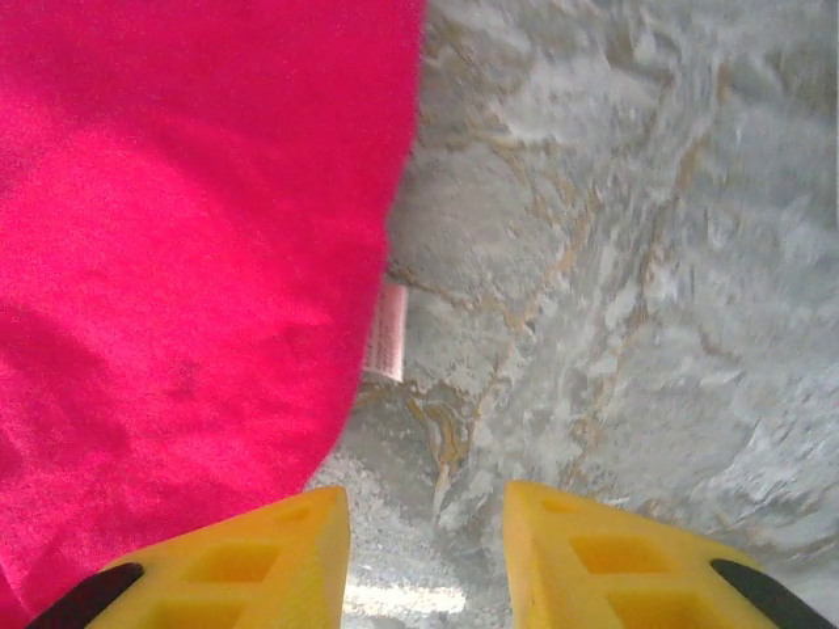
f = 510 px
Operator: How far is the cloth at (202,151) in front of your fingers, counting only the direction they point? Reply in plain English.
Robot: The cloth at (202,151): 59mm.
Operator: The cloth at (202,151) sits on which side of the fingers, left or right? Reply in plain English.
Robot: Left!
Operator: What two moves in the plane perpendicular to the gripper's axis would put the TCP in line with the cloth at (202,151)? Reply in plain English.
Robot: Move the gripper 54mm left and 55mm up.
